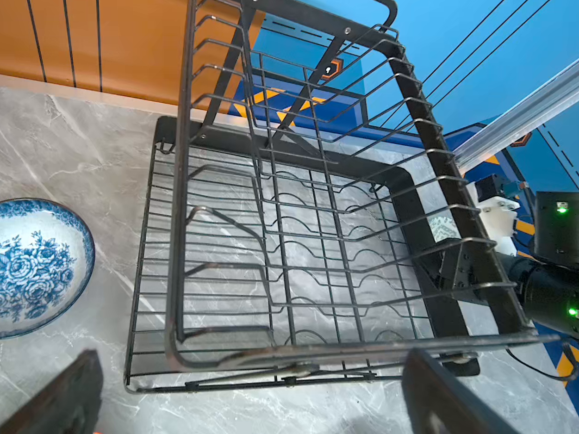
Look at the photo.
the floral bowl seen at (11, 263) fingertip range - 32.3 centimeters
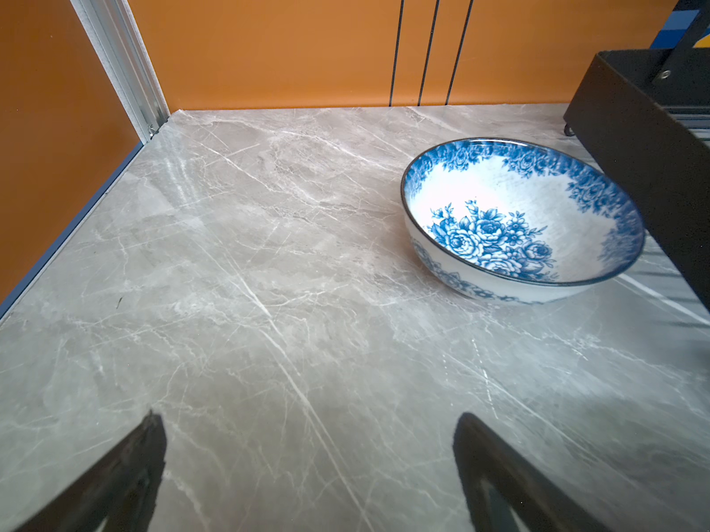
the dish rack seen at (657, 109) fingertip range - 28.0 centimeters
